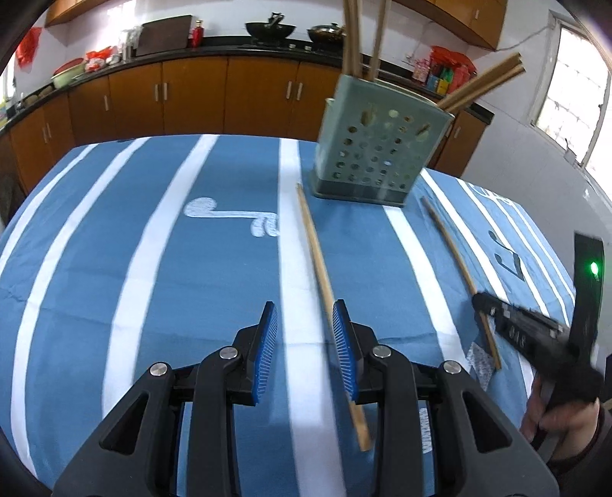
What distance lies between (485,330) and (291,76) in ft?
4.41

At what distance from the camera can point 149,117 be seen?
1003 mm

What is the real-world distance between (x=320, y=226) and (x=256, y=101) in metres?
1.22

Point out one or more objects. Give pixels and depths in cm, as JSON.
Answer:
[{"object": "chopstick", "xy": [320, 267], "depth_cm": 19.6}, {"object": "cloth", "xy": [152, 267], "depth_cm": 16.6}]

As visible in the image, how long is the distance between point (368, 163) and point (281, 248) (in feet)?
0.44

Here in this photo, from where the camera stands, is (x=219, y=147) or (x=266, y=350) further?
(x=219, y=147)

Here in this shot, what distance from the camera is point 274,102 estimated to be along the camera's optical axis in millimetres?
1133

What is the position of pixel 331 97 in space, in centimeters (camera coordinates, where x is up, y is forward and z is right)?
(86.7, 115.4, 15.0)

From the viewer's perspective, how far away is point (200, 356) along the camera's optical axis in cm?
13.2

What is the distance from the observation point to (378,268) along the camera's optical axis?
214 mm

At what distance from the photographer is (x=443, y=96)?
116.4 centimetres

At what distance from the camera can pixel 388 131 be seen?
21.1 centimetres

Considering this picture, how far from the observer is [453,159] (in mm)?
1559

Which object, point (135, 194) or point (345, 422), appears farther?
point (135, 194)

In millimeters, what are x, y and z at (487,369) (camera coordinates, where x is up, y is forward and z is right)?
(-118, 154, 177)

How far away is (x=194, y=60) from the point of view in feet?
2.75

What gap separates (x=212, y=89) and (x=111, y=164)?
3.511ft
